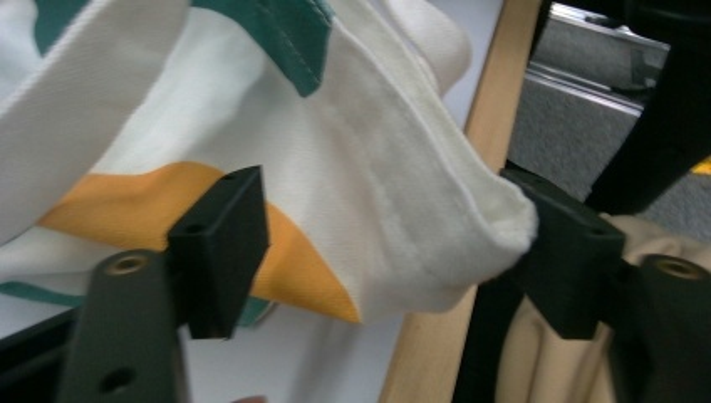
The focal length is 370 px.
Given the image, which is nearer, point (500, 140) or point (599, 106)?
point (500, 140)

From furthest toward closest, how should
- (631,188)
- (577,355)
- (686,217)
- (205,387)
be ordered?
1. (686,217)
2. (631,188)
3. (577,355)
4. (205,387)

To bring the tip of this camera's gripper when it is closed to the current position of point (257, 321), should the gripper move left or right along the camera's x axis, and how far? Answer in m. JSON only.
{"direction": "left", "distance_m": 0.048}

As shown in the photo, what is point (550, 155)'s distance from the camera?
3.608 feet

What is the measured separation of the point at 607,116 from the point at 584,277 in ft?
4.657

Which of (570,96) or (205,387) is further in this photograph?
(570,96)

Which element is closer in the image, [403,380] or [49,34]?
[403,380]

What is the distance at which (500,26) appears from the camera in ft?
0.947

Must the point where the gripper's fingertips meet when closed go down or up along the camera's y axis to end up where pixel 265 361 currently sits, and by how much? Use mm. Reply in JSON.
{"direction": "down", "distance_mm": 72}

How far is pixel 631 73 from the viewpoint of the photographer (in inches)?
53.19

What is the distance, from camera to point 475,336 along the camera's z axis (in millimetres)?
252

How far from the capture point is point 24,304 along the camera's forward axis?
151mm

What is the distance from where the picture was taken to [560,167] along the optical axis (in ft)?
3.555

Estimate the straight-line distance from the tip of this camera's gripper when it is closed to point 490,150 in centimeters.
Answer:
15.6

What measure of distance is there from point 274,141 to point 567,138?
123.6 centimetres

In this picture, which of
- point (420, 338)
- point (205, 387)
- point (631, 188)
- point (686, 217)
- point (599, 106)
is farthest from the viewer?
point (599, 106)

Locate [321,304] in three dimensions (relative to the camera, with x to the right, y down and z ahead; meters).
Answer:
(-0.012, 0.035, 0.125)

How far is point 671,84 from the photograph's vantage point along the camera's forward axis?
0.307 meters

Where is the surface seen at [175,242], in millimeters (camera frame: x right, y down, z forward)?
(-36, 8, 72)

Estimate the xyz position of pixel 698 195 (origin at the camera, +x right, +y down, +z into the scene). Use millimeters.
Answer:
(1047, -19, 1104)

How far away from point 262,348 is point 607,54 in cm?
172.1

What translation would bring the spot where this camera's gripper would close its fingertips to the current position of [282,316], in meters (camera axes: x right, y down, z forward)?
(-0.037, 0.056, 0.055)

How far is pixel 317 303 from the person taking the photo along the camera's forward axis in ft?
0.402

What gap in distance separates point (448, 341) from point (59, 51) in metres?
0.180

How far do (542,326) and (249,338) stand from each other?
7.43 inches

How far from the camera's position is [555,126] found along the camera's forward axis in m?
1.159

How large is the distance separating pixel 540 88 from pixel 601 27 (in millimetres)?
545
